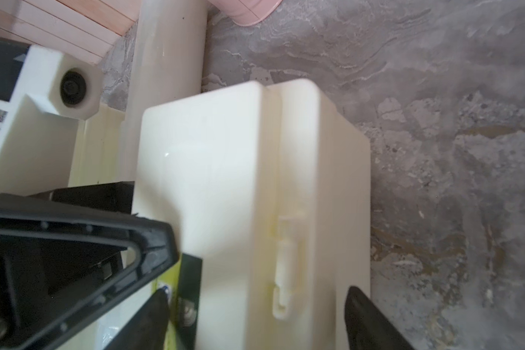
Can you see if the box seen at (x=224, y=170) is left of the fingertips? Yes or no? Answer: yes
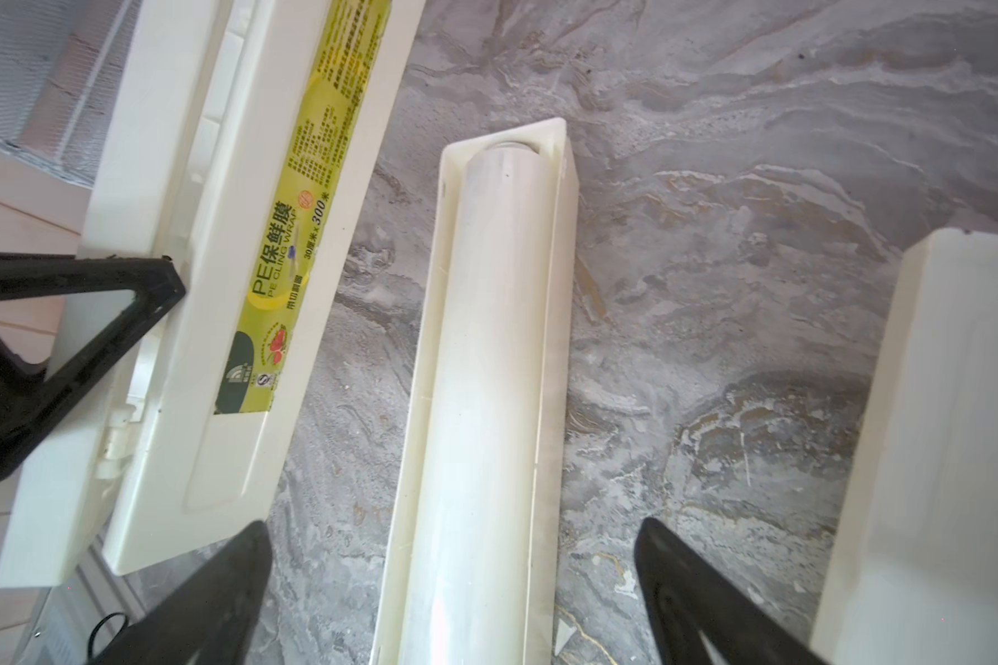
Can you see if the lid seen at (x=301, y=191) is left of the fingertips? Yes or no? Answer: yes
